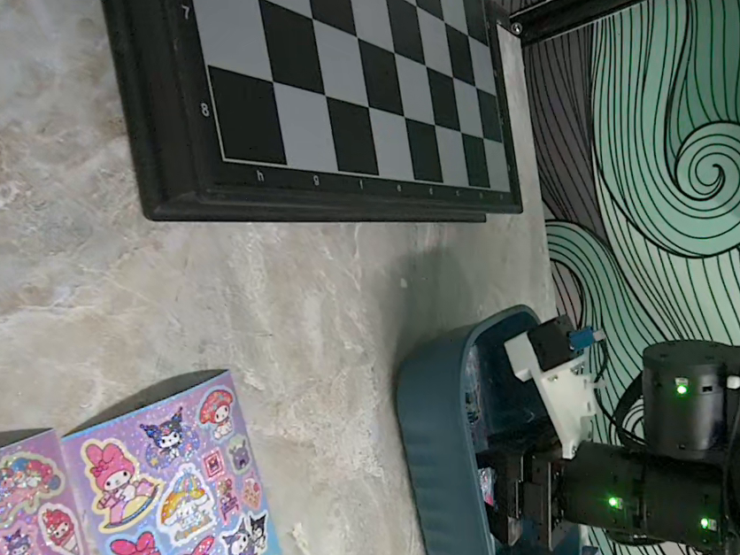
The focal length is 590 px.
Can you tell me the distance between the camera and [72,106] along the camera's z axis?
0.290 meters

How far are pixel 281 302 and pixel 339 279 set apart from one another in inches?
2.16

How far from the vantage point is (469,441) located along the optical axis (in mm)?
381

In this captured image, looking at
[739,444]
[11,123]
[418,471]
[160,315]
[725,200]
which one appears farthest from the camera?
[725,200]

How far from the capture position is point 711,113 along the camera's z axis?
655mm

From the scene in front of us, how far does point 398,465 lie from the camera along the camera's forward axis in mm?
423

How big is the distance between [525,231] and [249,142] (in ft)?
1.387

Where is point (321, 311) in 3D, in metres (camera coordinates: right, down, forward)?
(-0.028, 0.022, 0.388)

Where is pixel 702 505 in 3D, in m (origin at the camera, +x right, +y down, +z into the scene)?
(0.215, 0.138, 0.346)

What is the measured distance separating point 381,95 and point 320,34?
5.6 centimetres

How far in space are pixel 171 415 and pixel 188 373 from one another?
0.026 metres

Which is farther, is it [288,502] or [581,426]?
[581,426]

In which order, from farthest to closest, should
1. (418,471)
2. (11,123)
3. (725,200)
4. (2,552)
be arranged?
(725,200)
(418,471)
(11,123)
(2,552)

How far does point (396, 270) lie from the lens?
1.498ft

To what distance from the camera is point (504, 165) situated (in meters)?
0.543

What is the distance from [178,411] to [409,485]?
0.652 ft

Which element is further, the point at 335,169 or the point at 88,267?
the point at 335,169

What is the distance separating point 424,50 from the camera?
1.493 ft

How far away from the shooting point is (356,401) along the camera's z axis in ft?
1.307

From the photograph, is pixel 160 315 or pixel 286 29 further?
pixel 286 29

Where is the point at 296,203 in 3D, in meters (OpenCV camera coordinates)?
(-0.036, -0.035, 0.332)

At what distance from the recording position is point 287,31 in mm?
343

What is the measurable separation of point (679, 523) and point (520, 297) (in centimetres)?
30.6
